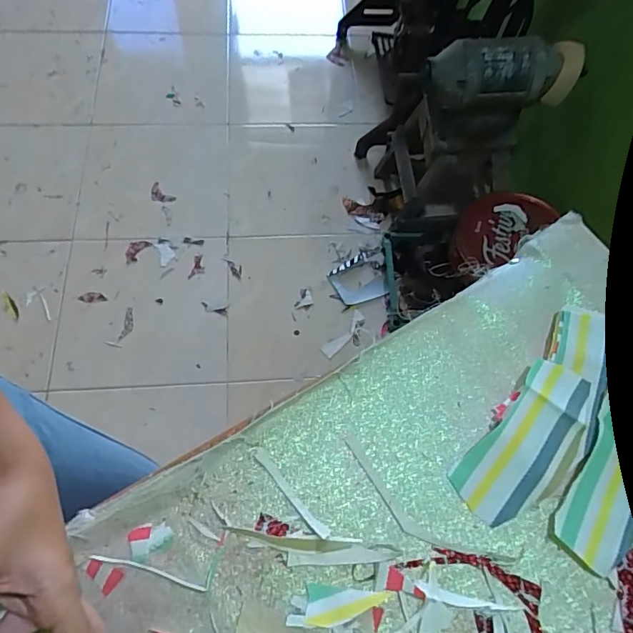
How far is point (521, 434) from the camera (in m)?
0.353
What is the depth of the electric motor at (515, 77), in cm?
92.8
